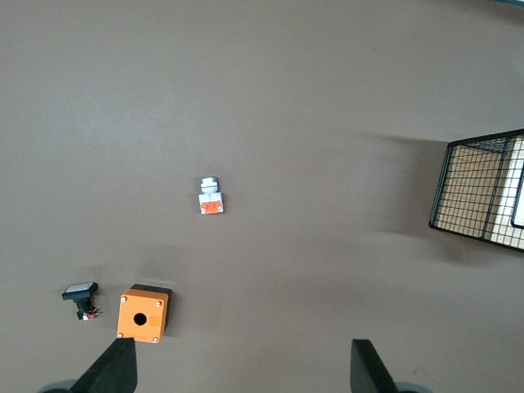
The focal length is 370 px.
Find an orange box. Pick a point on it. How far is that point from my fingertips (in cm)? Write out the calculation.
Where the fingertips would meet: at (243, 359), depth: about 16.4 cm
Orange box: at (144, 304), depth: about 60.7 cm
Forward = object depth - fingertip depth = 60.7 - 16.4 = 44.3 cm
Right of the fingertips: about -19.2 cm
Down from the fingertips: about 7.6 cm
Distance = sqrt(forward^2 + right^2 + down^2) = sqrt(44.3^2 + (-19.2)^2 + 7.6^2) = 48.9 cm
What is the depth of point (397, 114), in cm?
64.9
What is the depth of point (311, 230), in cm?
66.7
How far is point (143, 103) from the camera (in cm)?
62.9
